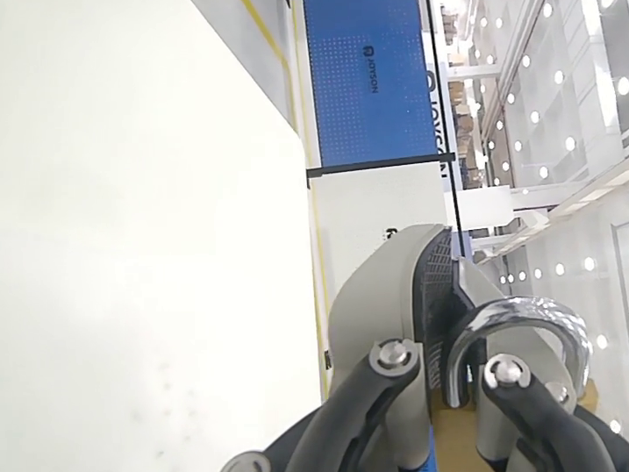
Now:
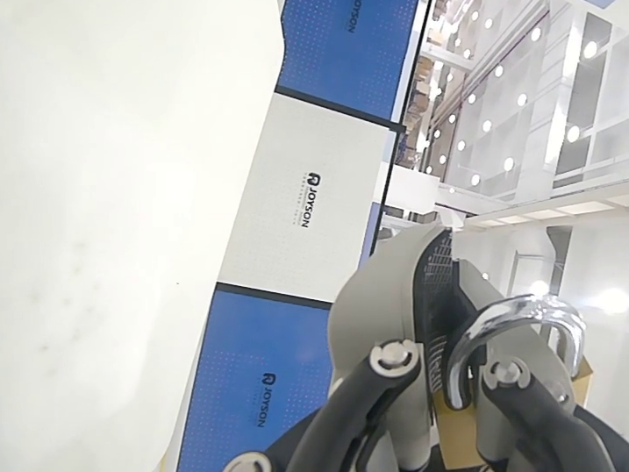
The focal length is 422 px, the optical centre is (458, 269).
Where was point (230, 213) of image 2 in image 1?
[305, 294]
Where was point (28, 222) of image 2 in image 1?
[108, 362]
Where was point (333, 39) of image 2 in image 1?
[364, 106]
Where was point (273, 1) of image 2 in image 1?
[267, 108]
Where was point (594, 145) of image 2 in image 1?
out of view
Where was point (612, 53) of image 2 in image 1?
out of view
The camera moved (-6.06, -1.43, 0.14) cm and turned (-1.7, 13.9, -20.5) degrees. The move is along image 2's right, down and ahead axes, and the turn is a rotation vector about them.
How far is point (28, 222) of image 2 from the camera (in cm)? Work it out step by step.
In image 1: (108, 362)
Lens distortion: too large to triangulate
Estimated depth ~ 16.6 cm
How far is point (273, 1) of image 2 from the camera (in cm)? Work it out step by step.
In image 1: (267, 108)
Lens distortion: too large to triangulate
Estimated depth ~ 44.0 cm
